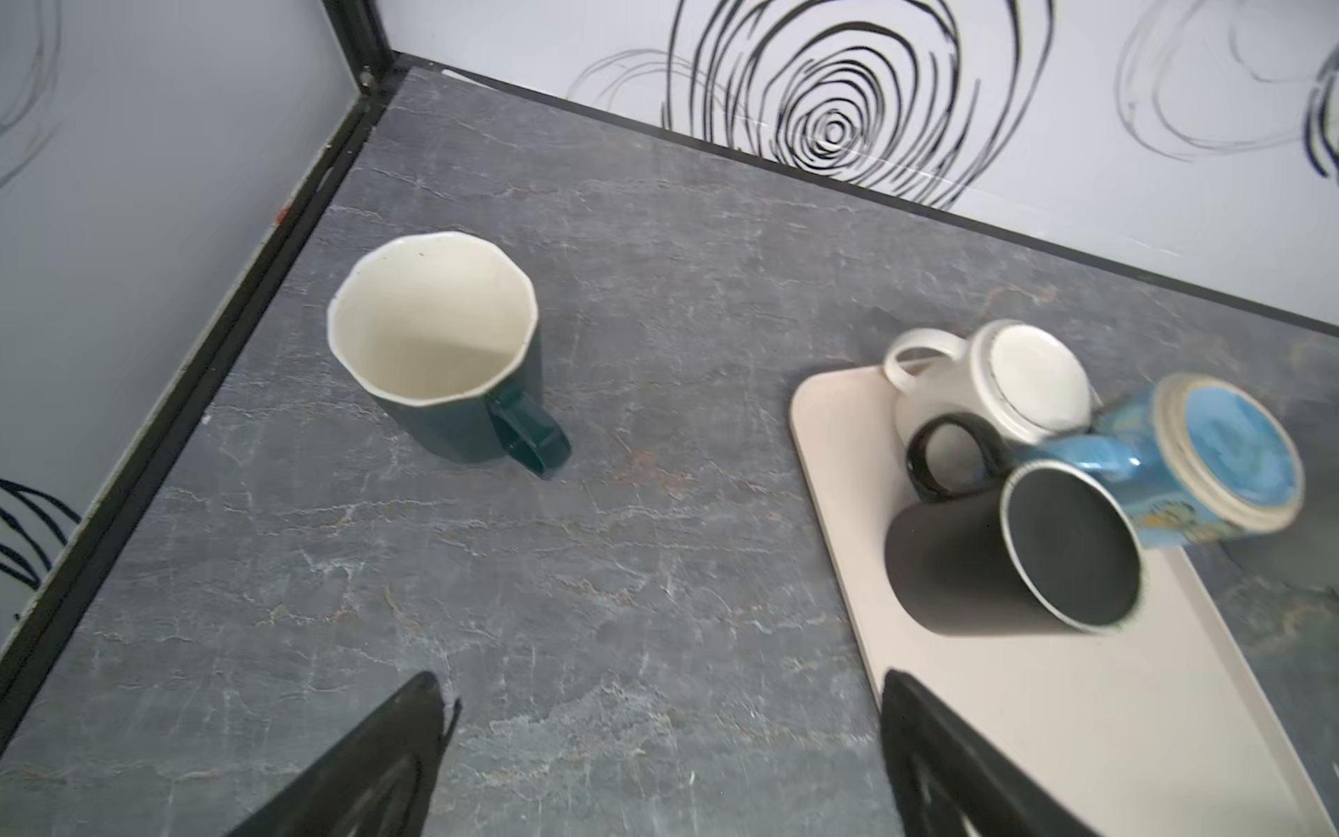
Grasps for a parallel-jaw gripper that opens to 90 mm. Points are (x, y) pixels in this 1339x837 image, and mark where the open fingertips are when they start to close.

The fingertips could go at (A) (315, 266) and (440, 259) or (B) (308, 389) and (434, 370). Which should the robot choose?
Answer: B

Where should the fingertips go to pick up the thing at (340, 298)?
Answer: [[414, 451], [549, 315]]

